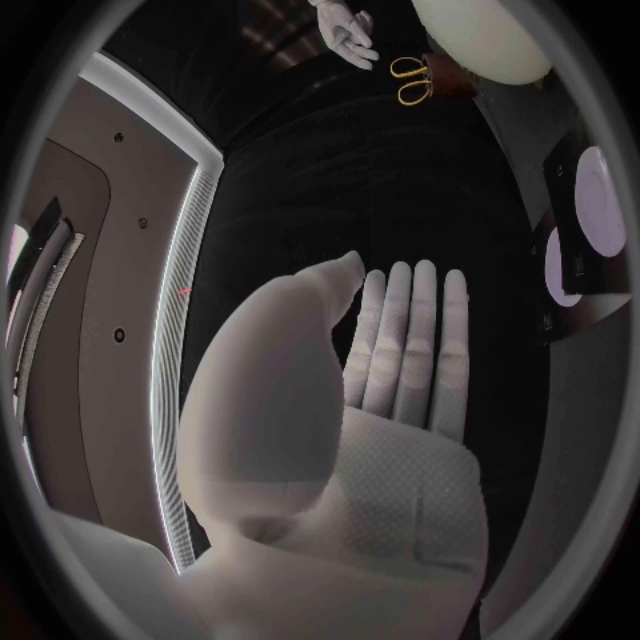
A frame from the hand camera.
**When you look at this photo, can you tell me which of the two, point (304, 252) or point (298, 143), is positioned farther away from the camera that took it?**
point (298, 143)

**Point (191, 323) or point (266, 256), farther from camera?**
point (191, 323)

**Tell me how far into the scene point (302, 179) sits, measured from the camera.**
29.9 inches

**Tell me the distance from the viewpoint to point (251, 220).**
34.3 inches

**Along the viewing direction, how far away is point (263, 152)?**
37.1 inches

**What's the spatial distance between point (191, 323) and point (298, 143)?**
42.7 inches

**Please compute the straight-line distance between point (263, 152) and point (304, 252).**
30.0 inches

